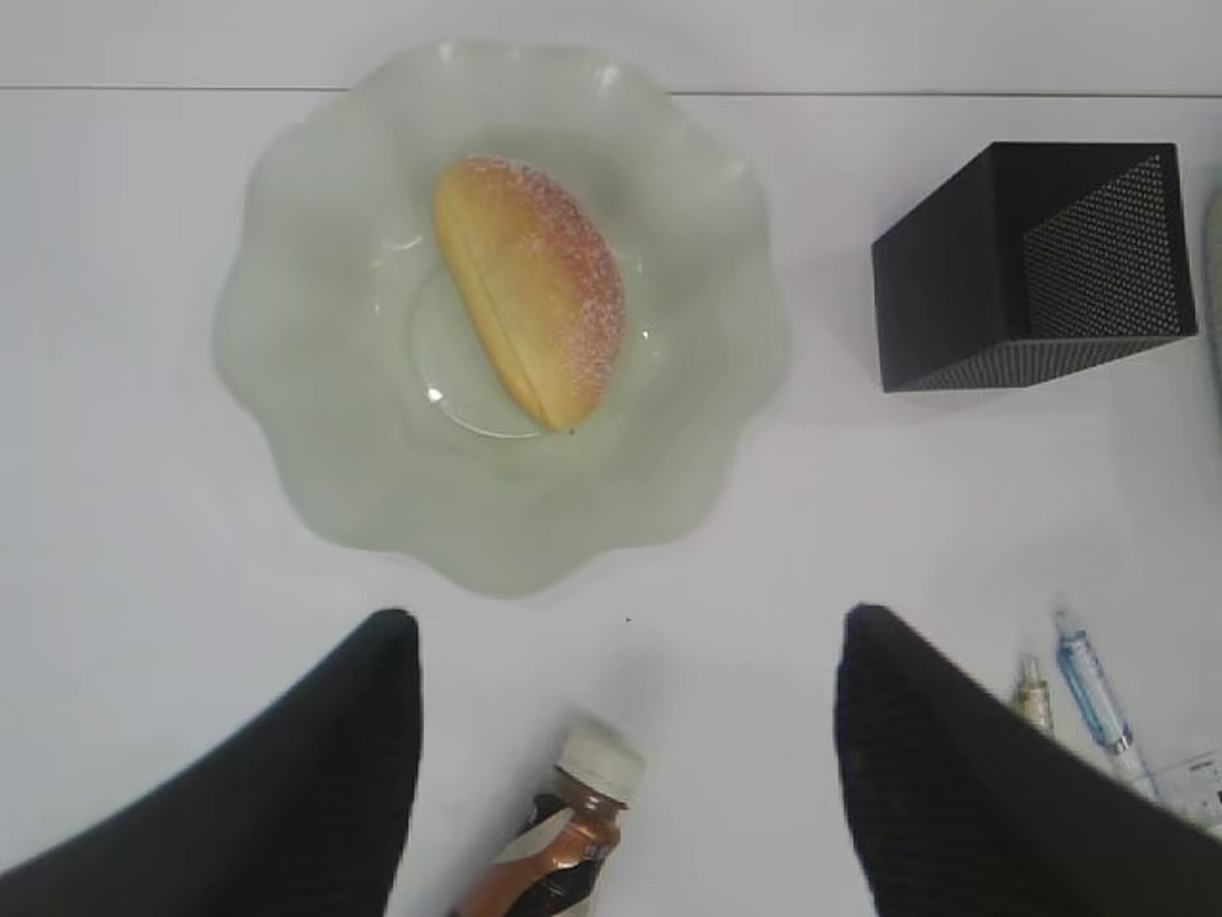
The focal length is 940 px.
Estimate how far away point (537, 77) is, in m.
0.385
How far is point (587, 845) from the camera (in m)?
0.350
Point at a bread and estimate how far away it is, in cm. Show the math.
Position in the image: (531, 266)
Opposite edges: (485, 158), (593, 406)
Apparent span = √((593 − 485)² + (406 − 158)²) = 270 px
Actual span ≈ 10.8 cm
Distance from the camera = focal length × actual span ÷ apparent span = 940 × 10.8 ÷ 270 = 37.6 cm
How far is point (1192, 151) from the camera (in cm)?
46.7
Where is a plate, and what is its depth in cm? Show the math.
Position in the image: (346, 344)
Opposite edges: (244, 222), (764, 400)
Apparent span = √((764 − 244)² + (400 − 222)²) = 550 px
Actual span ≈ 21.1 cm
Distance from the camera = focal length × actual span ÷ apparent span = 940 × 21.1 ÷ 550 = 36.1 cm
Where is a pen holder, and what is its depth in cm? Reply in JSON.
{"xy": [1037, 268], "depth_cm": 42.5}
